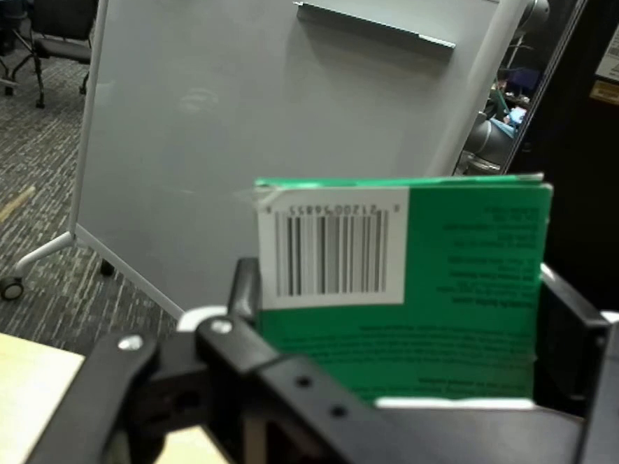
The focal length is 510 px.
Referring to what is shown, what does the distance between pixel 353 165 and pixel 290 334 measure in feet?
3.343

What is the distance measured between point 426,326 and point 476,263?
0.078ft

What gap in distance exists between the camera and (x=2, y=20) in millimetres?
3831

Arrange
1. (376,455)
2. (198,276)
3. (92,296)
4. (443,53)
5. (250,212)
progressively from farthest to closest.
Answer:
(92,296)
(198,276)
(250,212)
(443,53)
(376,455)

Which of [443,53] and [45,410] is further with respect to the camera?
[443,53]

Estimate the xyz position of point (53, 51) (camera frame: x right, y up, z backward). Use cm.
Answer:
(-194.5, 137.6, -383.8)

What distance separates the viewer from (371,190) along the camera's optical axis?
0.142m

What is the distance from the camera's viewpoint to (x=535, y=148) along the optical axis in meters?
0.641

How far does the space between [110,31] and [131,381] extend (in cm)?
166.8

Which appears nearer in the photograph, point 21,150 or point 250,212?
point 250,212

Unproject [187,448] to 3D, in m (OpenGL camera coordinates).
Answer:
(-0.077, -0.135, -0.321)

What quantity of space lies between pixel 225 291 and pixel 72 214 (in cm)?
78.3

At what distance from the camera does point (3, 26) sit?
3.861 meters

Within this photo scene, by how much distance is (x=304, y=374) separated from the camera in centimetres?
9.3

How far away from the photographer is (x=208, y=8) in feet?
4.250

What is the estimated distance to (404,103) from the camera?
3.449 feet

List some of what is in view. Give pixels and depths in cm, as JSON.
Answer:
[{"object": "green box", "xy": [472, 254], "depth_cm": 14.7}]

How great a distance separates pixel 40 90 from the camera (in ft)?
13.236
